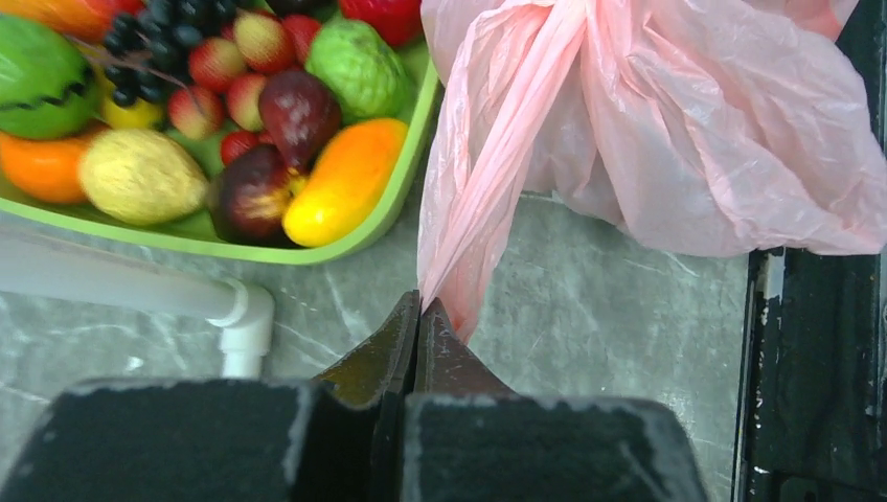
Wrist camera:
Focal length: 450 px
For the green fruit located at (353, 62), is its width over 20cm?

no

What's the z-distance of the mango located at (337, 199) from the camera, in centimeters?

roughly 27.4cm

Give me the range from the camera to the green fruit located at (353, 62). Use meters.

roughly 0.298m

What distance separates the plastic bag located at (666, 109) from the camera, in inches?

roughly 6.4in

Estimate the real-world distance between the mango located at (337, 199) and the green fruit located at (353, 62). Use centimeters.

roughly 9.7cm

